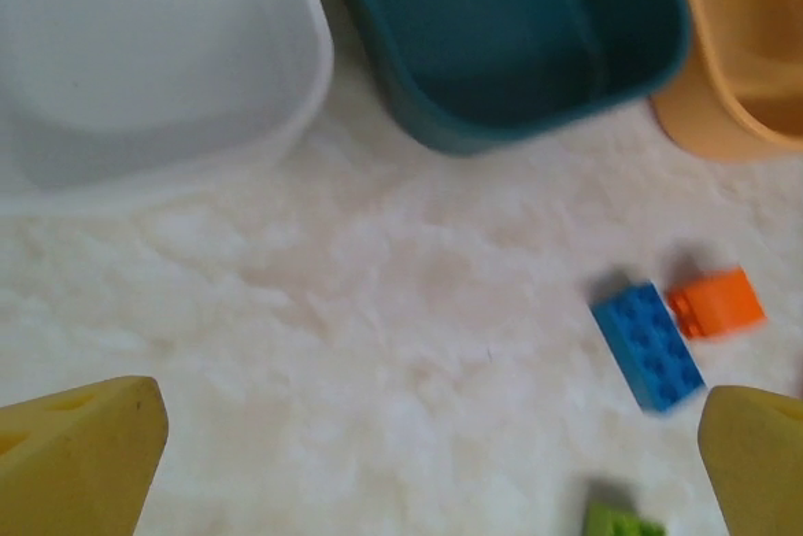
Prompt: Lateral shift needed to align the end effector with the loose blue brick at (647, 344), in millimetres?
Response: 112 mm right

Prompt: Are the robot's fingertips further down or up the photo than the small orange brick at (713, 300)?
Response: down

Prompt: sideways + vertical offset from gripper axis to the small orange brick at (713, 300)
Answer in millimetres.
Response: 152 mm right and 100 mm down

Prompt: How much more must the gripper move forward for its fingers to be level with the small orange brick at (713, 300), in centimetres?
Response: 17 cm

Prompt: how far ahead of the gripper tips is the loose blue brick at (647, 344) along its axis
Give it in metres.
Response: 0.15 m

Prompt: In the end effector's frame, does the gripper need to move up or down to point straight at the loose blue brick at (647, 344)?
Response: down

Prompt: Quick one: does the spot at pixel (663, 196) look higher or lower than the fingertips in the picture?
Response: higher

